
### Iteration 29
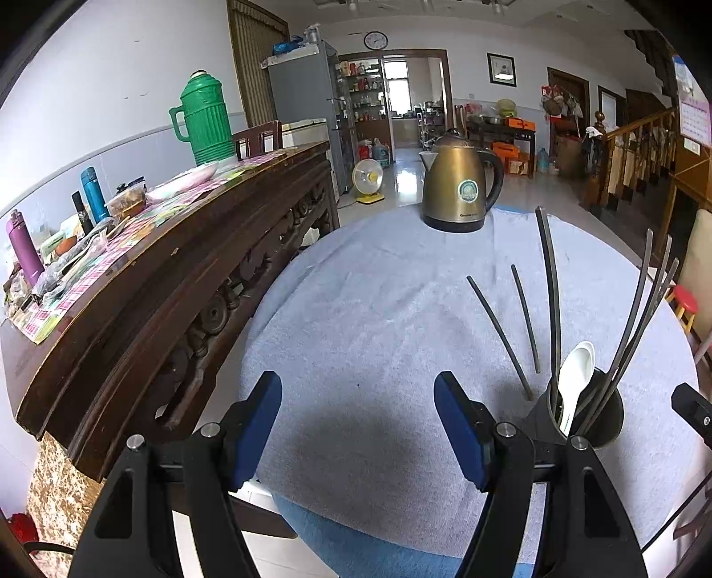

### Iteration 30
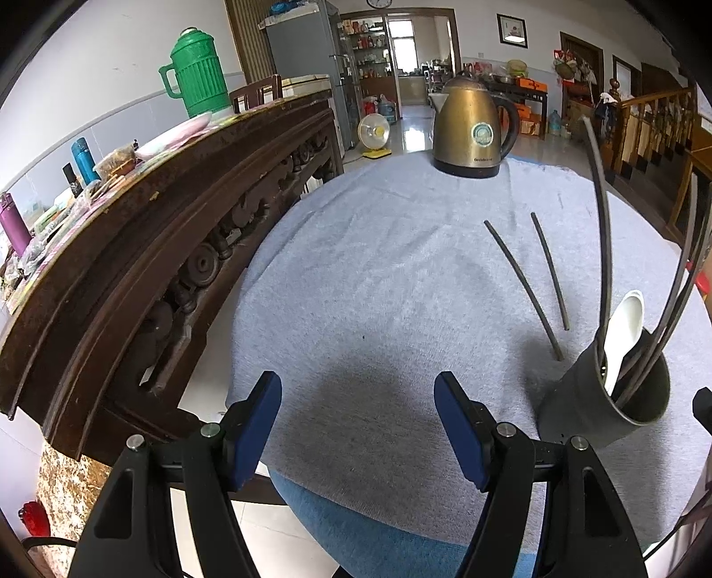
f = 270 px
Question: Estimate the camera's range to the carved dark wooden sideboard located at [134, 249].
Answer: 20 centimeters

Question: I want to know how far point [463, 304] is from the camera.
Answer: 28 centimeters

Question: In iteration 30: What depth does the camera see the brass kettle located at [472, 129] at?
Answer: 42 centimeters

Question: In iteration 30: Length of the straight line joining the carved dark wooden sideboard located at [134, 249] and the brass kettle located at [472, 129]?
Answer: 58 centimeters

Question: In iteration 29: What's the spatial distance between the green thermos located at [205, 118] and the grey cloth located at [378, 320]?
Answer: 71 centimeters

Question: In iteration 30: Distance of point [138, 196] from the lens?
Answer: 19 centimeters

